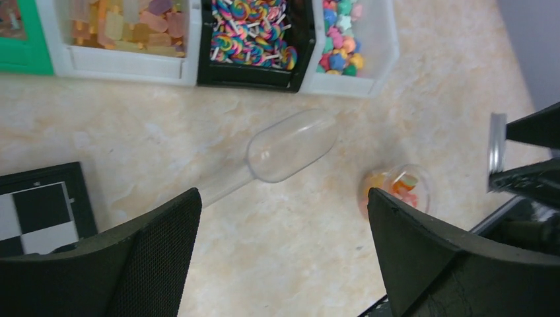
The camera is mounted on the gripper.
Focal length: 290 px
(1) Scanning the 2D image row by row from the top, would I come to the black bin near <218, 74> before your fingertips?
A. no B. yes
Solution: B.
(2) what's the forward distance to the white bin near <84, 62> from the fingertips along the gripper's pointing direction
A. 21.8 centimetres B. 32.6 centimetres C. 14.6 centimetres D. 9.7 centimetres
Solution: C.
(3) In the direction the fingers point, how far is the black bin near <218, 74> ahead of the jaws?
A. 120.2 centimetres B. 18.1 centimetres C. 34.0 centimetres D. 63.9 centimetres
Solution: B.
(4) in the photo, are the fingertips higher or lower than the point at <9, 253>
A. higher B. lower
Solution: A.
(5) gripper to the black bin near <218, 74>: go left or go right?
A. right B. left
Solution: B.
